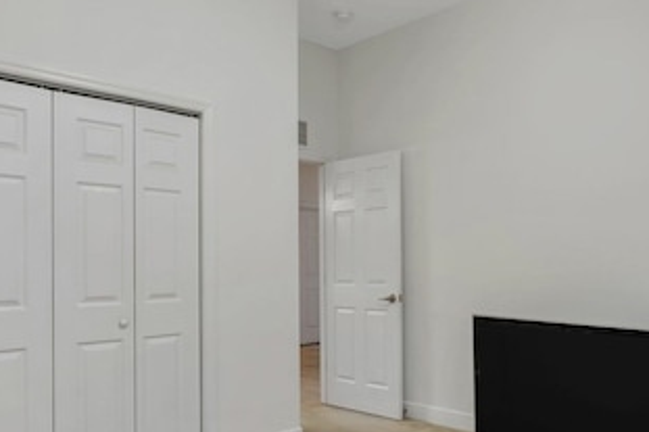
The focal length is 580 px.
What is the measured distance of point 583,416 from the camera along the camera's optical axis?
294cm

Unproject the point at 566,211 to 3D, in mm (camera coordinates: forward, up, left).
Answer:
(3521, 21, -1521)

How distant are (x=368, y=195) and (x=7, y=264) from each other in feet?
8.41

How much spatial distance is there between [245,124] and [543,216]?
194 cm

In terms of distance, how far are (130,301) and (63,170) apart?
71cm

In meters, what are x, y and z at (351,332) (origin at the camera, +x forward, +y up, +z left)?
(4.63, -0.95, -0.23)

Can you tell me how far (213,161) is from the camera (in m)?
3.48

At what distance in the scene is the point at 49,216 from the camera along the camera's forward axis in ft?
9.55

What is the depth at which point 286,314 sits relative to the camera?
12.2 feet

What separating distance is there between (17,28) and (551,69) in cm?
291

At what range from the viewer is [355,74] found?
196 inches

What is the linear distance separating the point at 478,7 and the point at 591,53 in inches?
37.7

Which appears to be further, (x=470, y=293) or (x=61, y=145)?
(x=470, y=293)

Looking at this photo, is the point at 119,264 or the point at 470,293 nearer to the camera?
the point at 119,264

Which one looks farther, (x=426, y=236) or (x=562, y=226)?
(x=426, y=236)

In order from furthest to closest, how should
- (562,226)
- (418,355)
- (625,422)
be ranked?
1. (418,355)
2. (562,226)
3. (625,422)

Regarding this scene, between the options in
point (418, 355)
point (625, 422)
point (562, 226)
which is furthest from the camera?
point (418, 355)

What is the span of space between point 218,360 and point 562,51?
281 cm

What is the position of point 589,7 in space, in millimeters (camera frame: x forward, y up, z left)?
(3501, 1240, -1605)

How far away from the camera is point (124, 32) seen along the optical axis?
3.22m

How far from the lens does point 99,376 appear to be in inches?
118

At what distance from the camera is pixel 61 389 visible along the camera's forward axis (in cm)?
288

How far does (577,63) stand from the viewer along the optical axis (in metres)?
3.55
